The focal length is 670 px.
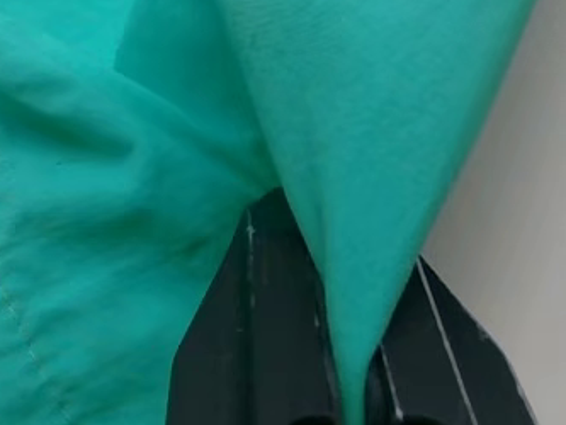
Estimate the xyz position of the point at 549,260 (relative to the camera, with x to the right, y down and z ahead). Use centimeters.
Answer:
(4.5, 0.8, 11.8)

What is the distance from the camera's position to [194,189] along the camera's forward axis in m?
0.089

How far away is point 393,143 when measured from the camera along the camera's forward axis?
70 millimetres

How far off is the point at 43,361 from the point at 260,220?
34 millimetres

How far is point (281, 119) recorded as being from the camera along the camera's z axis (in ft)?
0.242

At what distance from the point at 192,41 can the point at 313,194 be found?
3.3 centimetres

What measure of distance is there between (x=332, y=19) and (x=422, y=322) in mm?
33

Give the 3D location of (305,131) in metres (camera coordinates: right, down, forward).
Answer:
(0.002, -0.009, 0.072)

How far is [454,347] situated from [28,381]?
0.051m

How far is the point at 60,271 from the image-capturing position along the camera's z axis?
85 mm

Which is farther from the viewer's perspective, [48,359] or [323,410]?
[48,359]

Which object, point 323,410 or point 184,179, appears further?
point 184,179

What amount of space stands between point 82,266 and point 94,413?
0.060 feet

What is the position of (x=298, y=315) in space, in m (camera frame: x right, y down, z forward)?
(0.001, 0.010, 0.066)

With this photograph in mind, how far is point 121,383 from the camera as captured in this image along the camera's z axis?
0.083m

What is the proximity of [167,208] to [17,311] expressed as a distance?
0.91 inches

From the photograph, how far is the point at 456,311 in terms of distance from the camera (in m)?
0.068

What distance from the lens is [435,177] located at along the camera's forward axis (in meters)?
0.070

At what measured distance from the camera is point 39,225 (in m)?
0.086

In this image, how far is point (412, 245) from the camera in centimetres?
6.9
